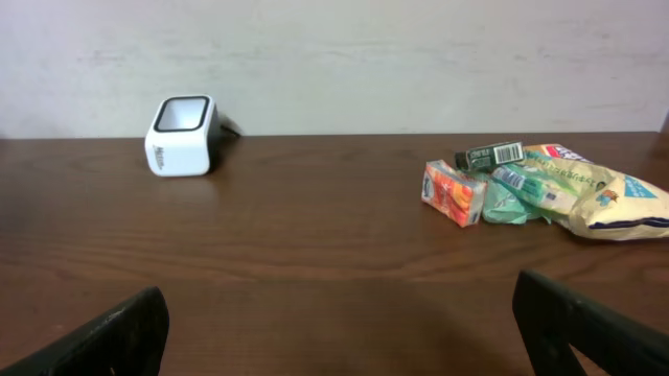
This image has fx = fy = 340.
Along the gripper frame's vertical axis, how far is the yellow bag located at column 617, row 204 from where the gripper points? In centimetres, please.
The up/down move of the end effector in its own frame that lines it up with the yellow bag located at column 617, row 204 is 7.0 centimetres down.
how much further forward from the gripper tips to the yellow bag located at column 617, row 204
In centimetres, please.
Roughly 20.1 centimetres ahead of the tips.
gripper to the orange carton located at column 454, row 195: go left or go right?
I'd say right.
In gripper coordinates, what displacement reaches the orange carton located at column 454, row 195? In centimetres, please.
It's 13.1 centimetres right, 9.1 centimetres down and 25.9 centimetres forward.
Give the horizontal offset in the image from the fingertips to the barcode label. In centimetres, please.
About 20.2 centimetres right.
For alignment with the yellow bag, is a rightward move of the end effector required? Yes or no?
Yes
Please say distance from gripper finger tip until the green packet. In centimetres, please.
Something like 33.2 centimetres.
